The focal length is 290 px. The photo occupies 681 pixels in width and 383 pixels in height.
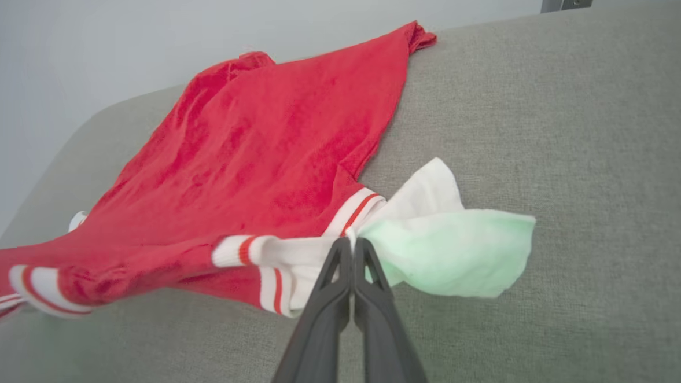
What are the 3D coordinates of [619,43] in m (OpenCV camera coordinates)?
(0.236, -0.126, 0.226)

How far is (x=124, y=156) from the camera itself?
0.392 m

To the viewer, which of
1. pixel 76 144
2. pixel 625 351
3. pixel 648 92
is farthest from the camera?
pixel 76 144

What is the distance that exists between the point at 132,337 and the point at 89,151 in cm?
35.7

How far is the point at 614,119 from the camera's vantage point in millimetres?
191

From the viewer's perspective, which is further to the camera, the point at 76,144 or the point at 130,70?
the point at 130,70

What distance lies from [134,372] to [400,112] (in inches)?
12.22

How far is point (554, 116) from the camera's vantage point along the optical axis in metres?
0.206

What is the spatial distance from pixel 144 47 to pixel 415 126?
0.738 metres

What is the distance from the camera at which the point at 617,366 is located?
5.04 inches

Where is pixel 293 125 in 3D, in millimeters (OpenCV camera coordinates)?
(-45, -63, 276)

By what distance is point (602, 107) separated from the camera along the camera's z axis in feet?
0.650

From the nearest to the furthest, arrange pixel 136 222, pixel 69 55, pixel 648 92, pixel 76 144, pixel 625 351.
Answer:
pixel 625 351 < pixel 648 92 < pixel 136 222 < pixel 76 144 < pixel 69 55

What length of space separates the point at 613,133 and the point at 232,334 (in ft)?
0.995

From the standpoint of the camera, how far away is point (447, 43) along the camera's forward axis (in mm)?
299

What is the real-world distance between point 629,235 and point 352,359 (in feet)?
0.577

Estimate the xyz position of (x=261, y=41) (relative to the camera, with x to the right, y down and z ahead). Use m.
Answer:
(-0.164, -0.312, 0.604)

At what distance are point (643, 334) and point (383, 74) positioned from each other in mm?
263

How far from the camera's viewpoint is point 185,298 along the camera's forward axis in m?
0.236

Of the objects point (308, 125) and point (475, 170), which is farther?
point (308, 125)

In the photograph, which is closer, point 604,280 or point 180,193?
point 604,280

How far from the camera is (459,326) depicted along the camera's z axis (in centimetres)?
16.0

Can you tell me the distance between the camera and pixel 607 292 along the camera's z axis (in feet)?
0.471
